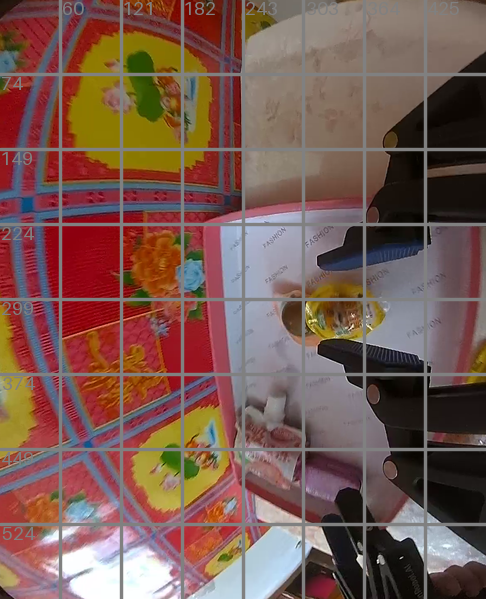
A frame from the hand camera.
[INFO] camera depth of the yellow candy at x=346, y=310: 13.3 centimeters
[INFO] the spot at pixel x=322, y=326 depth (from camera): 14.5 centimeters
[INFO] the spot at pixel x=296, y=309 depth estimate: 16.2 centimeters
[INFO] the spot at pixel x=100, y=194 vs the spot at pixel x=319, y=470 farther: The spot at pixel x=319, y=470
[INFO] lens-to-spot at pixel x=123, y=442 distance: 14.7 centimeters
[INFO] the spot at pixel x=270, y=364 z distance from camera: 20.6 centimeters
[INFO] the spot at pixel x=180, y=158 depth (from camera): 15.2 centimeters
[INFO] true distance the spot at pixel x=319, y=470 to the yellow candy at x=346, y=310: 14.6 centimeters
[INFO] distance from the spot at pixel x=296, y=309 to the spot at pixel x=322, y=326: 2.3 centimeters
